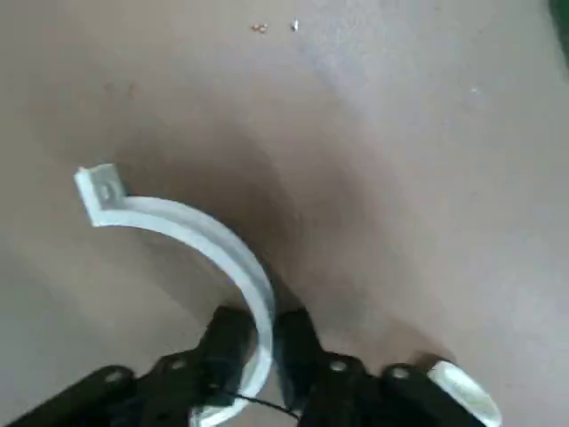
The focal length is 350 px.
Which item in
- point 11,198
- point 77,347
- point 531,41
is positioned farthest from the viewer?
point 77,347

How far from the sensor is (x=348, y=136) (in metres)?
0.136

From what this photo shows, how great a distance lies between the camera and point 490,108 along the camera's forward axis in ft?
0.428

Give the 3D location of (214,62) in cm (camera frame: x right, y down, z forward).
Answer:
(-2.7, -5.8, 13.0)

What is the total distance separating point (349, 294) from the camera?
0.161 m

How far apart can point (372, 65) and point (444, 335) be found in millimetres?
129

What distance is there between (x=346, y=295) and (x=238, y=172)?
0.075 m

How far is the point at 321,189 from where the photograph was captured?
14.4cm

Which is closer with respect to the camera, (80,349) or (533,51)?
(533,51)

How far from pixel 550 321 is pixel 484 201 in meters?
0.072

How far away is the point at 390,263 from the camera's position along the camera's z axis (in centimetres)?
15.4

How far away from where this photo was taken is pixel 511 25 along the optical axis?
0.397ft

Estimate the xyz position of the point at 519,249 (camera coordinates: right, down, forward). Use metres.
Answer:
(0.102, 0.014, 0.149)

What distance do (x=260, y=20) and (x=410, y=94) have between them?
0.204 feet

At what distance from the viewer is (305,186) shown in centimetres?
14.4

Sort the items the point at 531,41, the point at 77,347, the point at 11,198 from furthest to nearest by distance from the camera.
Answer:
the point at 77,347 > the point at 11,198 > the point at 531,41

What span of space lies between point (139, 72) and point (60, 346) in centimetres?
14.6

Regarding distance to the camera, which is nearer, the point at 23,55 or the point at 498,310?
the point at 23,55

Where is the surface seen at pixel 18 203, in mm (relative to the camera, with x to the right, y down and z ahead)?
(-121, -6, 153)

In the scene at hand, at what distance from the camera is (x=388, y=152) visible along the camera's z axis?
0.453 ft

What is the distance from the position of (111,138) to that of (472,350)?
0.193 meters

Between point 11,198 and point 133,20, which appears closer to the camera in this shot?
point 133,20

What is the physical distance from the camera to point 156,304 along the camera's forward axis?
0.167m
